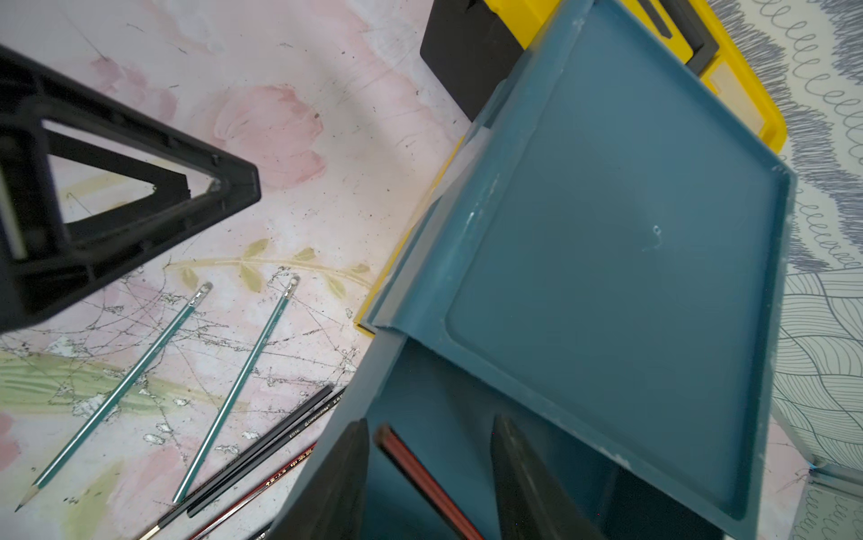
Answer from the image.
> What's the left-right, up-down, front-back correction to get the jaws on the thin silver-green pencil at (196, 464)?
19.5 centimeters to the left, 16.5 centimeters down and 9.2 centimeters forward
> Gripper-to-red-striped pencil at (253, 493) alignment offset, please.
15.4 centimeters to the left and 19.7 centimeters down
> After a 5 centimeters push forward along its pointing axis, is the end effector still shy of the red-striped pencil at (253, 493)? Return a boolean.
True
